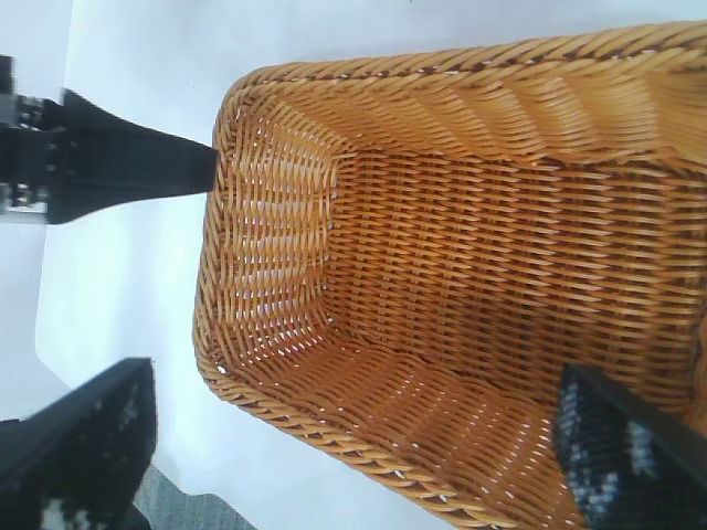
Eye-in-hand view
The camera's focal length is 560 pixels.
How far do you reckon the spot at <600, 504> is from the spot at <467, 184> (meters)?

Around 0.229 meters.

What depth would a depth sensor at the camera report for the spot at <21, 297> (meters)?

Approximately 0.687 meters.

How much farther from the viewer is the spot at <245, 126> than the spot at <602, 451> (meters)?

I'd say 0.218 meters.

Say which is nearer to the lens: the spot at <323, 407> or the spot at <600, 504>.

I'd say the spot at <600, 504>.

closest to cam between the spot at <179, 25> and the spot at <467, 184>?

The spot at <467, 184> is nearer.

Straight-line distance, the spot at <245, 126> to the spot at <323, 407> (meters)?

Just about 0.161 meters.

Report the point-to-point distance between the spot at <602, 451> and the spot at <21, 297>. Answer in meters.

Estimated: 0.736 meters.

